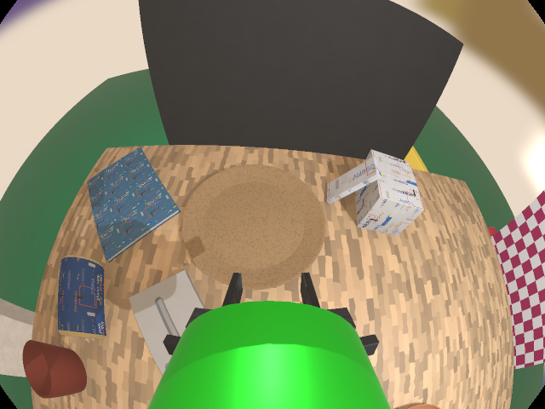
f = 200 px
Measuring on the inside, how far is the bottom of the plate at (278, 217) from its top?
Approx. 1.3 centimeters

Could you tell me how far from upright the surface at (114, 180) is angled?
Approx. 90°

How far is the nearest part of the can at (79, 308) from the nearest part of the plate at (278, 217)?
Approx. 13.9 centimeters

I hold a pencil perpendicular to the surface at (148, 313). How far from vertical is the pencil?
Approx. 0°

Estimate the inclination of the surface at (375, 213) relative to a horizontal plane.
Approx. 90°

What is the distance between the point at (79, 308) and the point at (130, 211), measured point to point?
Approx. 18.8 centimeters

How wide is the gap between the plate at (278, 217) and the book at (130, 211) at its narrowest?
Approx. 1.6 centimeters

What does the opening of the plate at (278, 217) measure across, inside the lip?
Approx. 21.3 centimeters

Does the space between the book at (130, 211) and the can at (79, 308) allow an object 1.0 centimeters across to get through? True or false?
True

